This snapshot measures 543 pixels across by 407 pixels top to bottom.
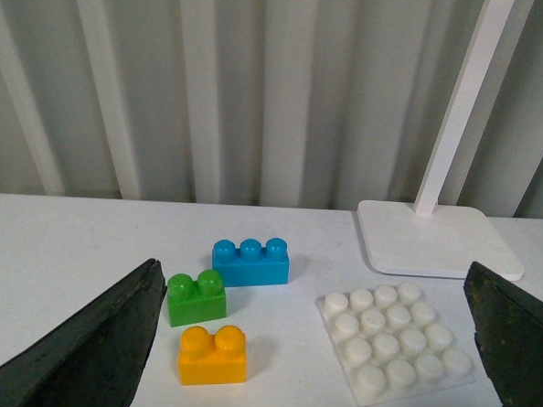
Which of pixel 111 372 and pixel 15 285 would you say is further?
pixel 15 285

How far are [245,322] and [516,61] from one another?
57.0cm

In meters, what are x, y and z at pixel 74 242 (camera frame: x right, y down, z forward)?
(-0.291, 0.058, 0.538)

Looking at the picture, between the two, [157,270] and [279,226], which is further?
[279,226]

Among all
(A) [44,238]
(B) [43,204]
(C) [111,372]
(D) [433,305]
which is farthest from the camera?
(B) [43,204]

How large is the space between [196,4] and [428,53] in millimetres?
356

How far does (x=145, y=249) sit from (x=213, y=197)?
7.09 inches

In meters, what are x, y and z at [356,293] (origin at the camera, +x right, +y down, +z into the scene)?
(0.104, 0.109, 0.440)

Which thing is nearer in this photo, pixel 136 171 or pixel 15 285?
pixel 15 285

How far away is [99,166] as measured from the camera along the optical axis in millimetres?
678

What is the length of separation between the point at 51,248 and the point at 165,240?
0.159m

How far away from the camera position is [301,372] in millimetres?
375

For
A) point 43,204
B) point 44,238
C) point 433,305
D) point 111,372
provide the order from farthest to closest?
point 43,204, point 44,238, point 433,305, point 111,372

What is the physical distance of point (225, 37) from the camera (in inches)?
21.49

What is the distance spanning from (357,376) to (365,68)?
0.439 meters

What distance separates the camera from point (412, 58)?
54.6cm

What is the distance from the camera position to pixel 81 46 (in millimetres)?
563

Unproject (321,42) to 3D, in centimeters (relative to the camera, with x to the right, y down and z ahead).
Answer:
(7.5, -24.3, 54.9)

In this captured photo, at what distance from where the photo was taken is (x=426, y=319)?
1.351 ft

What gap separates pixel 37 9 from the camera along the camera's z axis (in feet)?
1.759

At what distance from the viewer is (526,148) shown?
1.963 feet

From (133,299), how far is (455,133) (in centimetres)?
53.4

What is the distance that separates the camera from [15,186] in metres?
0.698
